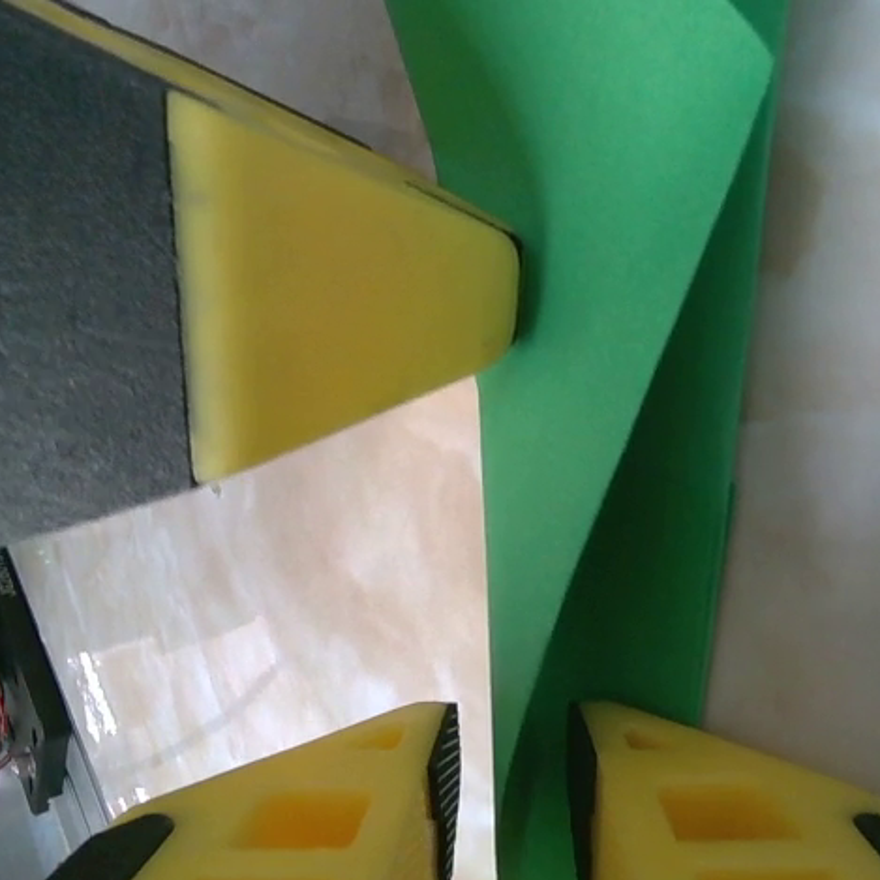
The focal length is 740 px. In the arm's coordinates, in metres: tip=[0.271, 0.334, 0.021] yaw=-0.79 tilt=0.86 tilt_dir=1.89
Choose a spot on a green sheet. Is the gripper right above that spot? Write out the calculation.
Green sheet: pixel (605, 122)
Going straight down, the gripper lands at: (549, 721)
Error right in the image ≈ 0.010 m
Error up in the image ≈ 0.073 m
Image right, in the arm's axes = (cos(yaw), sin(yaw)) = (cos(-0.79), sin(-0.79)) = (0.704, -0.710)
Image up, in the arm's axes = (-sin(yaw), cos(yaw)) = (0.710, 0.704)
Move = error right * image right + error up * image up = 0.010 * (0.704, -0.710) + 0.073 * (0.710, 0.704) = (0.059, 0.044) m
New position = tip + move = (0.271, 0.334) + (0.059, 0.044) = (0.330, 0.378) m
Distance to move = sqrt(0.059^2 + 0.044^2) = 0.074 m
Lined up (within 0.02 m)? 0.074 >= 0.02, so no
